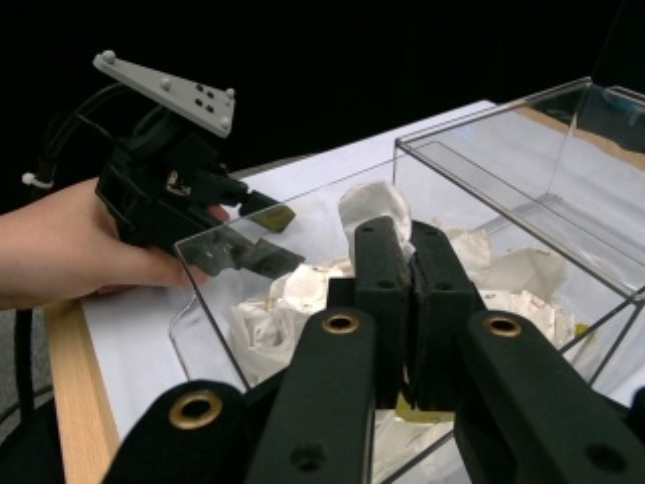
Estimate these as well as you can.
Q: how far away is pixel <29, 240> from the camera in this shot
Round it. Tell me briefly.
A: About 27 centimetres from the camera.
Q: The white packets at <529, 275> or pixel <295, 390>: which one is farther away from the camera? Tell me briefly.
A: Farther: the white packets at <529, 275>
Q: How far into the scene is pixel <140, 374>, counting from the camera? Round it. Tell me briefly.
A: 28 centimetres.
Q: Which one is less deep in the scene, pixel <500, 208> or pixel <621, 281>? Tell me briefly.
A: The nearer one is pixel <621, 281>.
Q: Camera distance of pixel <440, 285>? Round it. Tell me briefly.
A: Roughly 8 centimetres.
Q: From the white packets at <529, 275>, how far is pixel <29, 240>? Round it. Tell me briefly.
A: I'd say 28 centimetres.
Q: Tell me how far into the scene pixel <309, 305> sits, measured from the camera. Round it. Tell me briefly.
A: Its depth is about 23 centimetres.
